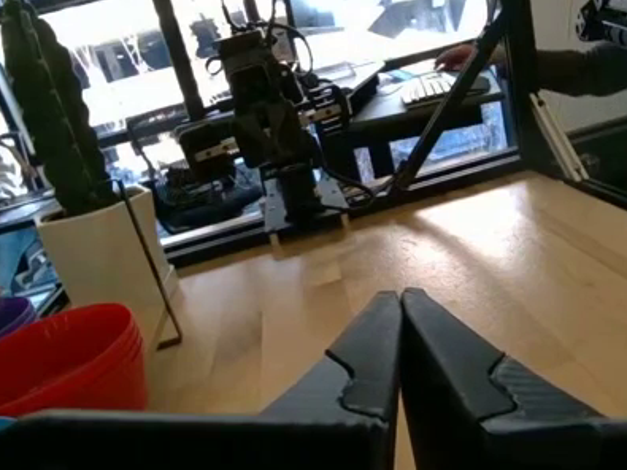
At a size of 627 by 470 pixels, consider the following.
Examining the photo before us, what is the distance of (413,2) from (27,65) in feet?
10.172

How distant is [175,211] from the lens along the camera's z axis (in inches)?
112.36

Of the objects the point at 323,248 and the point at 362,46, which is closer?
the point at 323,248

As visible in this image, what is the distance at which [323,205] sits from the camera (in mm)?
772

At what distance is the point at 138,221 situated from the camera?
602 millimetres

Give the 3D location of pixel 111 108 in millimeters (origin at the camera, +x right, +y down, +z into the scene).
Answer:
(-1308, -824, 3424)

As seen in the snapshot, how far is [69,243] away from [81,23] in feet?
10.475

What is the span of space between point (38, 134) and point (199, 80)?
2.839 ft

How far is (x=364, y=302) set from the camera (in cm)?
53.8

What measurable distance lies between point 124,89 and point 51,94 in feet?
10.094

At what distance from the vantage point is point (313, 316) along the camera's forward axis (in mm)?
539

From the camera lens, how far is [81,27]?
3.265m

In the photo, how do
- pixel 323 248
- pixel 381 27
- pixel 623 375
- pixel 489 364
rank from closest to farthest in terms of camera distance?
pixel 489 364 → pixel 623 375 → pixel 323 248 → pixel 381 27

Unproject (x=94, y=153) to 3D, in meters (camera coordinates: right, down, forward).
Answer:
(-0.257, -0.097, 0.623)

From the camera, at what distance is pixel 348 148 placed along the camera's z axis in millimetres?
1207

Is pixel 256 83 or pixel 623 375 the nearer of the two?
pixel 623 375

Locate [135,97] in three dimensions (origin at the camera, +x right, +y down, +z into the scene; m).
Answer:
(-1.150, -0.894, 3.403)

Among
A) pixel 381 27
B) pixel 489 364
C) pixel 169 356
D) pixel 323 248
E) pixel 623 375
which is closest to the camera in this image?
pixel 489 364

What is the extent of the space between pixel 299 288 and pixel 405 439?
289 mm

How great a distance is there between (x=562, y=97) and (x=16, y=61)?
746 mm

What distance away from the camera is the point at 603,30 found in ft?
2.726

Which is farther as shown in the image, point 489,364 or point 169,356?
point 169,356

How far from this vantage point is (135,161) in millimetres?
3536
